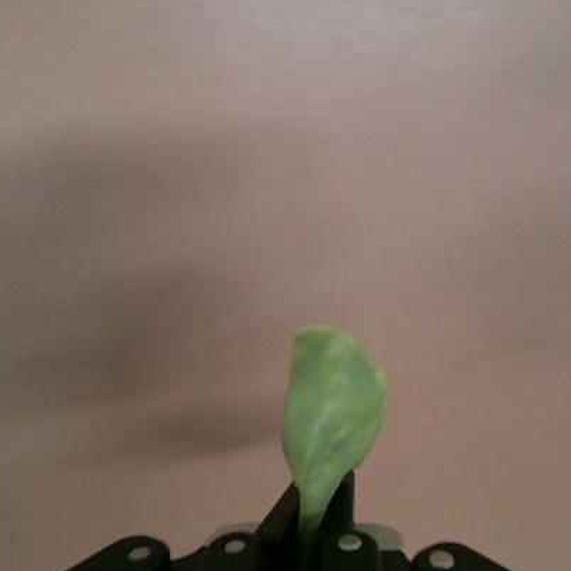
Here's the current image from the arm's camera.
(1) Can I get the width of the leaf @ column 333, row 413? Answer in inches. Round it. Answer in JSON.
Solution: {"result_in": 1}
(2) Give me a length estimate for the leaf @ column 333, row 413. Answer in inches. Round it. Answer in JSON.
Solution: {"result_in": 2}
